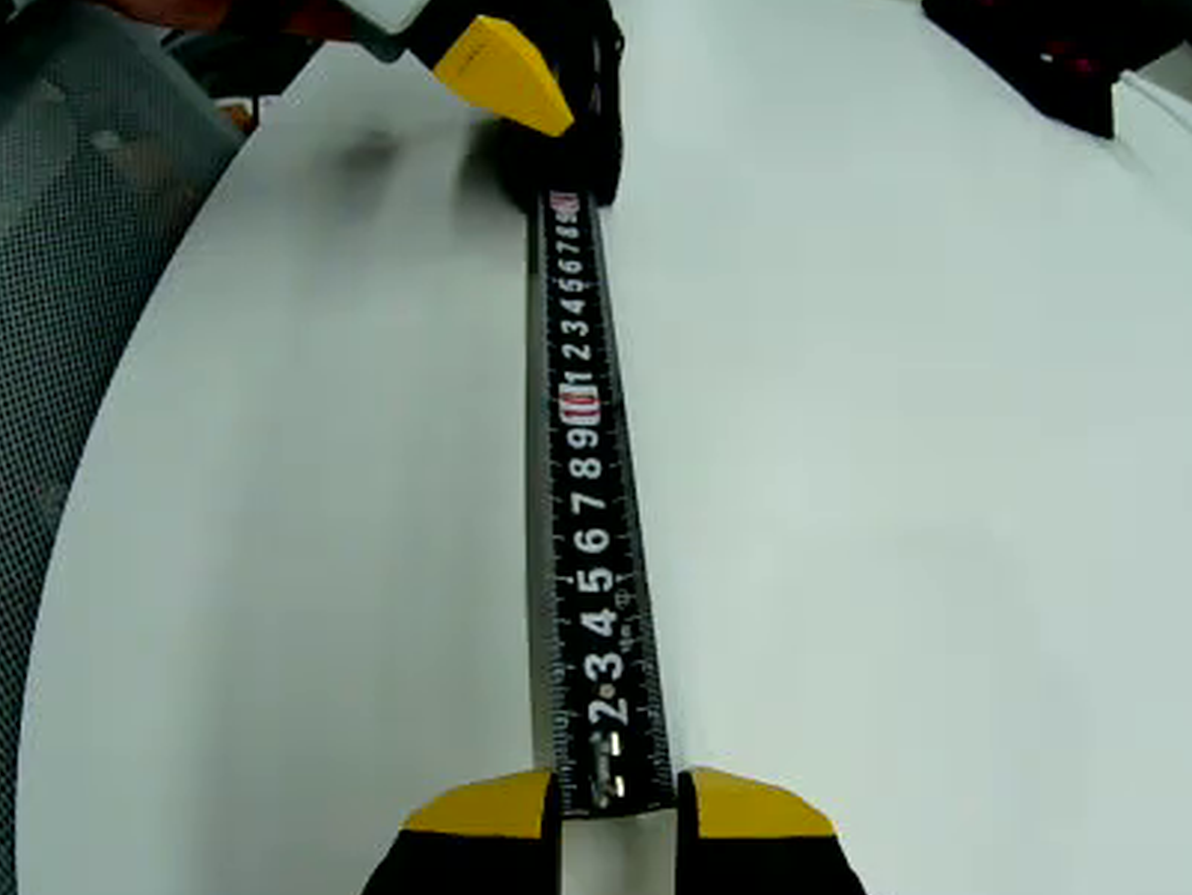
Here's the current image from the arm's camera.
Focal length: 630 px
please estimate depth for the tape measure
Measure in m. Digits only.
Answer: 0.120
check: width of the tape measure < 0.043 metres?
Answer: yes
